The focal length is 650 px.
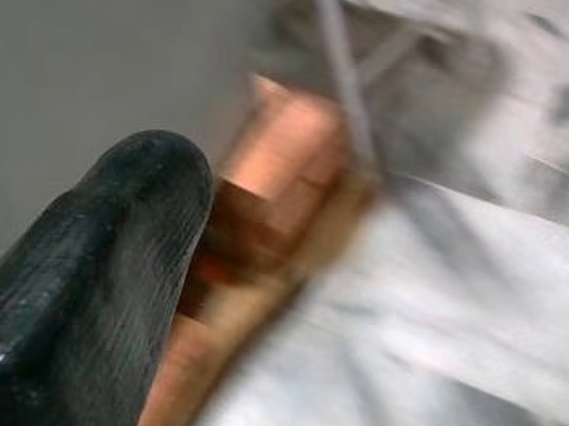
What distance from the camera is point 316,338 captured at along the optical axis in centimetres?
93.3

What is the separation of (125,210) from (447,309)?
2.983ft

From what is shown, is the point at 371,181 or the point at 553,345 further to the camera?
the point at 371,181

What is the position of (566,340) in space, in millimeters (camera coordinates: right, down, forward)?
(393, 178, 899)

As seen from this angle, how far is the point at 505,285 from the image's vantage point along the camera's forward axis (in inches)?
37.60

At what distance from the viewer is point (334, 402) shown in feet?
2.89

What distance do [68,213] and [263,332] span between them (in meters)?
0.89

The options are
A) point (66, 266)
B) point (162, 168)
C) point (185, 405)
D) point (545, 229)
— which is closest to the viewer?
point (66, 266)

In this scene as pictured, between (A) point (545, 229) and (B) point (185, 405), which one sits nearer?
(B) point (185, 405)

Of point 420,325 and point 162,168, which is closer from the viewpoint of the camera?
point 162,168

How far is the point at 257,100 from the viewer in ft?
2.96

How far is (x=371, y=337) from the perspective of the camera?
3.040 feet

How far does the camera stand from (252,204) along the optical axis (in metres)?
0.88

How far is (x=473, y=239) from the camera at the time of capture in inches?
39.73

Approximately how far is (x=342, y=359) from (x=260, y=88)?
0.39 meters

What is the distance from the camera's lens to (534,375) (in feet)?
2.88

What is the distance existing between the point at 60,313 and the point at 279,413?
33.41 inches

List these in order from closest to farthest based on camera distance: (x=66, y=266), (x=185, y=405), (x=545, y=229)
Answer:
(x=66, y=266), (x=185, y=405), (x=545, y=229)

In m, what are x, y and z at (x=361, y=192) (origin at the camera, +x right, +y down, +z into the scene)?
(0.123, -0.033, 1.043)

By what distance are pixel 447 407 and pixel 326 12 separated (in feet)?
1.82

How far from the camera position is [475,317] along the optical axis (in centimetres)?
93.1

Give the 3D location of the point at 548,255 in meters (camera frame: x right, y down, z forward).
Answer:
(0.406, 0.066, 0.981)
